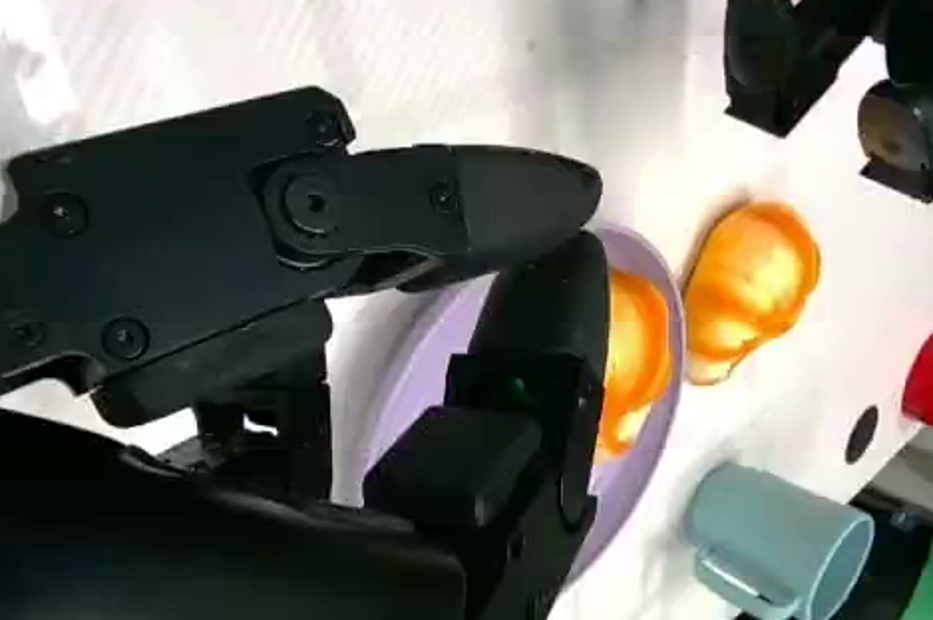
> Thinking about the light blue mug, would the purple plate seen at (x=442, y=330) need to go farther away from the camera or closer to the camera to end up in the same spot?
Farther.
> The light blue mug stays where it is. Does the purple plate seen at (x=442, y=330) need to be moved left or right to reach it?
Right.
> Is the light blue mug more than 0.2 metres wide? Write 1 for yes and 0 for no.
0
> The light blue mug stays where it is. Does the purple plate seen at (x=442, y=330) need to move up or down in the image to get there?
Down.
